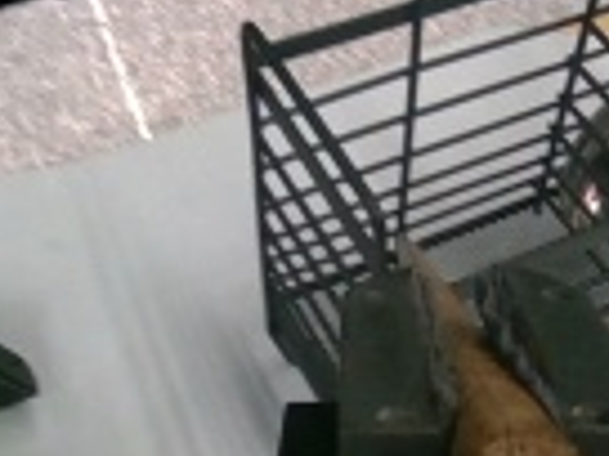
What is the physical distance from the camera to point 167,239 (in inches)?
14.14

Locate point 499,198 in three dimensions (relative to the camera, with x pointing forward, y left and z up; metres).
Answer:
(0.372, -0.076, 0.011)

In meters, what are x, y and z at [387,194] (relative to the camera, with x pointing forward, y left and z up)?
(0.370, -0.032, 0.012)

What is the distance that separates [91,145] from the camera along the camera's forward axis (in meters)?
1.303

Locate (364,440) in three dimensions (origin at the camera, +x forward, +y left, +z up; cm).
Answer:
(7.8, -0.5, -1.7)

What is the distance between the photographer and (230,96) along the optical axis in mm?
1367

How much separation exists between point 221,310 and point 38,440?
7.4cm

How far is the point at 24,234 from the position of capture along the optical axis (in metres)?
0.360

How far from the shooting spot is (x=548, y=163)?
324 millimetres

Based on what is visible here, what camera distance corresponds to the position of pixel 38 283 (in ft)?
1.137

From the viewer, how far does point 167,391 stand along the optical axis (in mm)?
319

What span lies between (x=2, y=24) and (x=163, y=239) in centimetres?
120.3

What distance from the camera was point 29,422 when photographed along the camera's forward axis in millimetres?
312

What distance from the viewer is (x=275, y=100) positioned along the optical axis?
22.7 cm
